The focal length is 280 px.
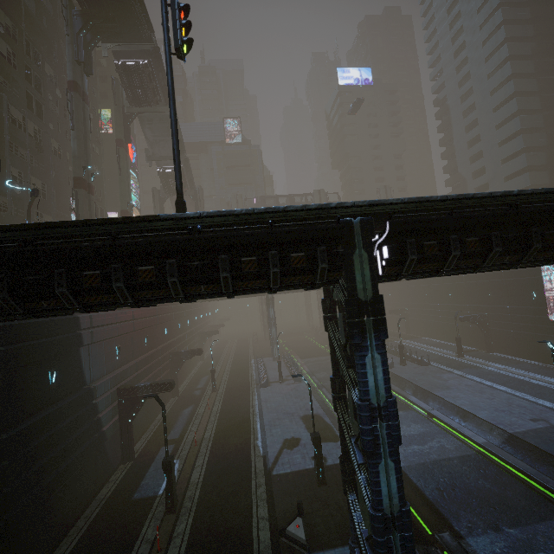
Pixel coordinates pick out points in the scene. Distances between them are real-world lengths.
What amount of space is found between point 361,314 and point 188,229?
18.2ft

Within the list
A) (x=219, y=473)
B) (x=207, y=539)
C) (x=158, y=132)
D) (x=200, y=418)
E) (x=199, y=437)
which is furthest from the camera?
(x=158, y=132)

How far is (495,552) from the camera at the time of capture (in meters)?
11.1

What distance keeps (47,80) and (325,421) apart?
4585 cm

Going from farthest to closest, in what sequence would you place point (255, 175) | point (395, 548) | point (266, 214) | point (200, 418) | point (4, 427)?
point (255, 175) → point (200, 418) → point (4, 427) → point (395, 548) → point (266, 214)

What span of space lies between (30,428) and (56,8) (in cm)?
5013

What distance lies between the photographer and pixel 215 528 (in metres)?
12.3

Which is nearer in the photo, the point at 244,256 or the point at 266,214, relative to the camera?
the point at 266,214

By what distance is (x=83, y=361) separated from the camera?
15.5m

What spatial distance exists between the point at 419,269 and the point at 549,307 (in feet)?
100

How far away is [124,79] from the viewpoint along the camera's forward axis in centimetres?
3105

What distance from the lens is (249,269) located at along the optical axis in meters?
7.47

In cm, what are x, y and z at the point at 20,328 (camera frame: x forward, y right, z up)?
(1123, -1041, -209)

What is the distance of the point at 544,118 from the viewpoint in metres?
43.3

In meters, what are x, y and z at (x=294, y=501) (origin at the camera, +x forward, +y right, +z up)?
(13.41, 0.86, -10.87)

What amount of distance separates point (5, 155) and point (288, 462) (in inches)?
1335

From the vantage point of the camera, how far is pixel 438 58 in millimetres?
58500

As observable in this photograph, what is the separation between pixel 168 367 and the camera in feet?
98.6

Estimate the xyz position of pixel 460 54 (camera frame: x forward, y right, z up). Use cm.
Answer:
(5244, 3466, 4220)

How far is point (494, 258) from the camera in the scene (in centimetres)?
840

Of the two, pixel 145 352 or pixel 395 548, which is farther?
pixel 145 352

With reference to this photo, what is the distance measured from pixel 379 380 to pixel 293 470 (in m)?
11.4

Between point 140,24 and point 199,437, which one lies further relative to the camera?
point 140,24
